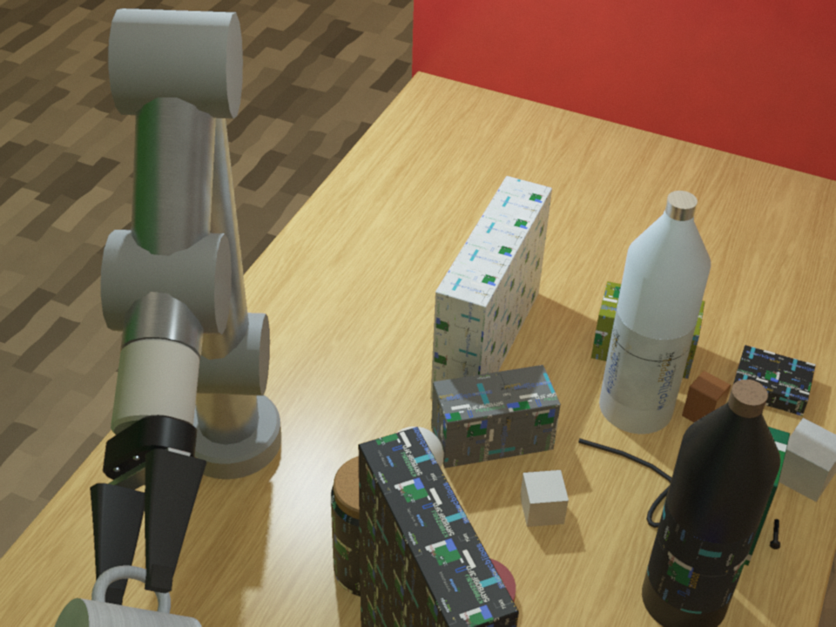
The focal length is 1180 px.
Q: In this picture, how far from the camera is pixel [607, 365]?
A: roughly 1.36 metres
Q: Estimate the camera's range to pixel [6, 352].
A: roughly 2.55 metres
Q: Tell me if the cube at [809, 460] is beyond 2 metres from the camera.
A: no
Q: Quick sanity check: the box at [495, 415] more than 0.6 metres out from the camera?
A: yes
